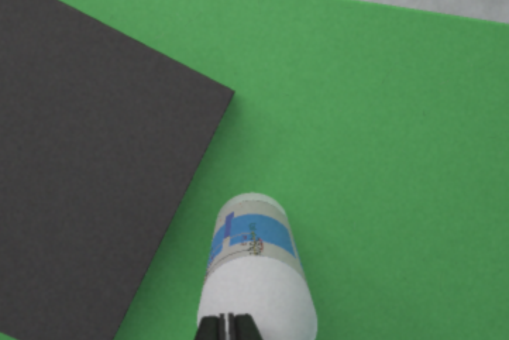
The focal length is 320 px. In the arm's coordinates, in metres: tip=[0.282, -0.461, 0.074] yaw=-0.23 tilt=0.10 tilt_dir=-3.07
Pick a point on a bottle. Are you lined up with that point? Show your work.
Bottle: pixel (260, 289)
Spot straight below the gripper: (229, 289)
Offset right in the image ~ 0.013 m
Offset up in the image ~ 0.001 m
Image right, in the arm's axes = (cos(yaw), sin(yaw)) = (cos(-0.23), sin(-0.23)) = (0.974, -0.228)
Image up, in the arm's axes = (-sin(yaw), cos(yaw)) = (0.228, 0.974)
Move = offset right * image right + offset up * image up = 0.013 * (0.974, -0.228) + 0.001 * (0.228, 0.974) = (0.013, -0.002) m
Target = tip + move = (0.282, -0.461) + (0.013, -0.002) = (0.295, -0.463) m
Distance to move = sqrt(0.013**2 + (-0.002)**2) = 0.013 m
Lined up (within 0.02 m)? 0.013 < 0.02, so yes
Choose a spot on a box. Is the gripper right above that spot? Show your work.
Box: pixel (55, 170)
Spot straight below the gripper: (229, 289)
Offset right in the image ~ -0.120 m
Offset up in the image ~ 0.034 m
Image right, in the arm's axes = (cos(yaw), sin(yaw)) = (cos(-0.23), sin(-0.23)) = (0.974, -0.228)
Image up, in the arm's axes = (-sin(yaw), cos(yaw)) = (0.228, 0.974)
Move = offset right * image right + offset up * image up = -0.120 * (0.974, -0.228) + 0.034 * (0.228, 0.974) = (-0.109, 0.060) m
Target = tip + move = (0.282, -0.461) + (-0.109, 0.060) = (0.173, -0.401) m
Distance to move = sqrt((-0.109)**2 + 0.060**2) = 0.124 m
Lined up (within 0.02 m)? 0.124 >= 0.02, so no
